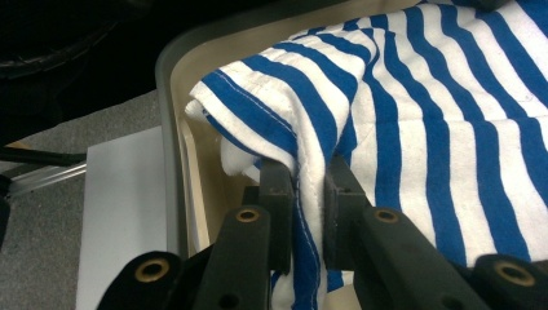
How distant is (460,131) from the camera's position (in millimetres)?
147

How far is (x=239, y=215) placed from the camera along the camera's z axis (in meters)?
0.07

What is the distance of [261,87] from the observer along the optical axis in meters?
0.11

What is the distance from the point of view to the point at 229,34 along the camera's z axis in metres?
0.19

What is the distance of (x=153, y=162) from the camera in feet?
0.77

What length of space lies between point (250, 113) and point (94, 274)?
0.17 m

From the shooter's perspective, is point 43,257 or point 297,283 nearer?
point 297,283

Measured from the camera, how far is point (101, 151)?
250 mm

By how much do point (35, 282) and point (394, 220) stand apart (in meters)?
1.23

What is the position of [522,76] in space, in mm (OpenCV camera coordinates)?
(144, -45, 161)

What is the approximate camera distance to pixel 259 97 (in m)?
0.11

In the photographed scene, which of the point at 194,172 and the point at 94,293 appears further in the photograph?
the point at 94,293

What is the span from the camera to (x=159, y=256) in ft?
0.20

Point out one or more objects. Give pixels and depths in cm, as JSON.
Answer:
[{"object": "white table covering", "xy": [119, 213], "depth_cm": 21.4}]

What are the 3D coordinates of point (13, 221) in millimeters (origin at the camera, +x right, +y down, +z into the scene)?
(-961, 248, 1033)

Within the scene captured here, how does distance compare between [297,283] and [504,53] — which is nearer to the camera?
[297,283]

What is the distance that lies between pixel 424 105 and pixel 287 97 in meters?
0.10

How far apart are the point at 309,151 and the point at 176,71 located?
0.13 metres
